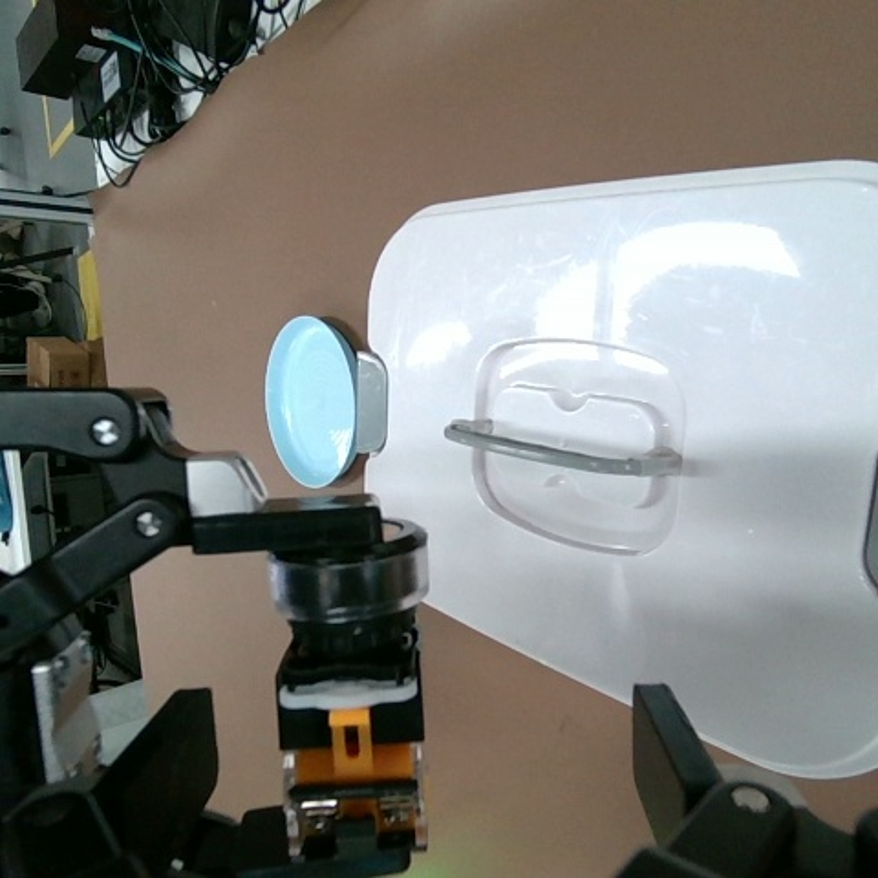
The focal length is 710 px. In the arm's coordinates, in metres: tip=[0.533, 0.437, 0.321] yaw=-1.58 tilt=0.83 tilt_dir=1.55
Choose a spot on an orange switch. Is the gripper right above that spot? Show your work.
Orange switch: at (348, 683)
Going straight down, the gripper lands at: (424, 699)
Gap right in the image ~ -0.008 m
Gap up in the image ~ 0.007 m
Image right, in the arm's axes = (cos(yaw), sin(yaw)) = (cos(-1.58), sin(-1.58)) = (-0.009, -1.000)
Image up, in the arm's axes = (-sin(yaw), cos(yaw)) = (1.000, -0.009)
Move = gap right * image right + gap up * image up = -0.008 * (-0.009, -1.000) + 0.007 * (1.000, -0.009) = (0.007, 0.008) m
Goal = tip + move = (0.533, 0.437) + (0.007, 0.008) = (0.540, 0.445) m
Length of the move = sqrt(0.007**2 + 0.008**2) = 0.011 m
Lined up (within 0.02 m)? 0.011 < 0.02, so yes
